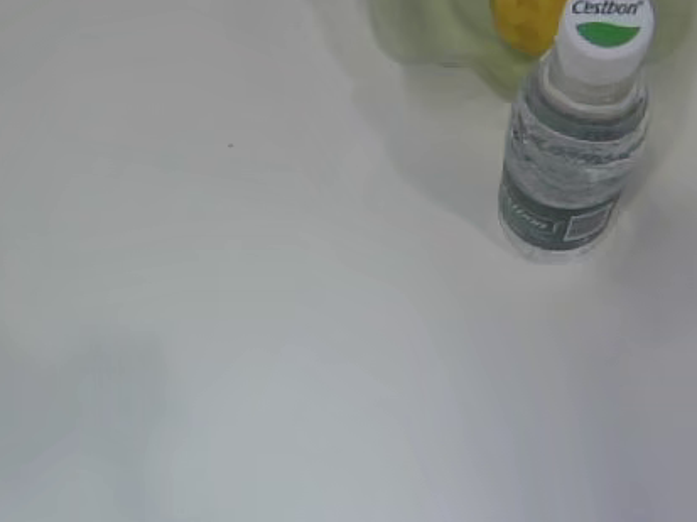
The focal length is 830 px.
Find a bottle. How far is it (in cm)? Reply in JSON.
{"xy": [578, 129], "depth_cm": 33.0}
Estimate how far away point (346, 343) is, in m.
0.46
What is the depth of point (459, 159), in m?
0.47
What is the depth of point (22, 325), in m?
0.47
